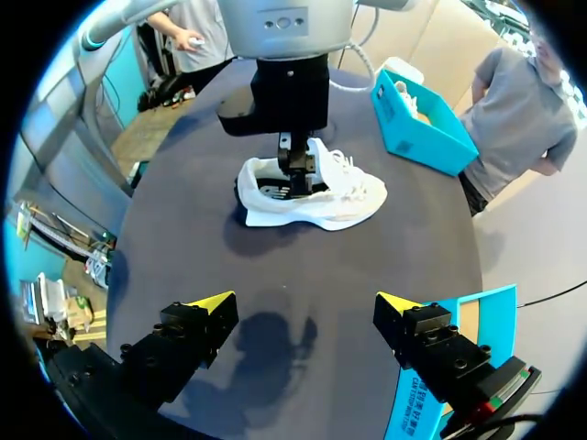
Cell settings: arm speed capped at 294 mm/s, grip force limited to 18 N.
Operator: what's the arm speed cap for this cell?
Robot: The arm speed is capped at 294 mm/s.
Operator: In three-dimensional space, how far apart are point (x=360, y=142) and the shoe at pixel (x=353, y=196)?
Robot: 0.260 m
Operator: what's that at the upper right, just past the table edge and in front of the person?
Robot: It's an open teal box with something white inside.
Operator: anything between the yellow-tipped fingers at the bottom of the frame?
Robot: No, nothing
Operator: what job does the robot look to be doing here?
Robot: Handling a white sneaker
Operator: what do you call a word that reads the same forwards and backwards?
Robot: It's called a palindrome.
